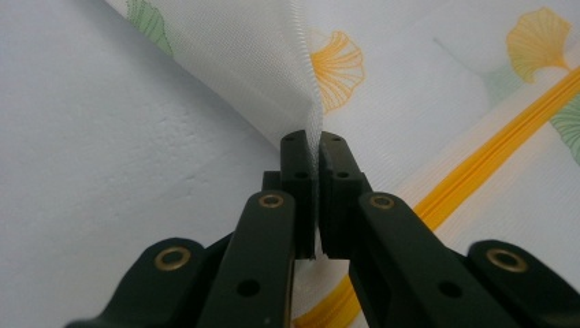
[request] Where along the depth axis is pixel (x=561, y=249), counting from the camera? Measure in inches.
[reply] The depth is 6.0 in.
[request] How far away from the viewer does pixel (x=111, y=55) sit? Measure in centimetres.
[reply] Pixel (x=111, y=55) sits about 14.8 cm away.
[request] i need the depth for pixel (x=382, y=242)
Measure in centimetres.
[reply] 6.2 cm or so.
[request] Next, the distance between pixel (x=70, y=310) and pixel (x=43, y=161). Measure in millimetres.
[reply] Approximately 64 mm.
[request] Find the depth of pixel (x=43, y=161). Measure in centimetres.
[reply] Close to 12.8 cm.
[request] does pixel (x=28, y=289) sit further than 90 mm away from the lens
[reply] yes
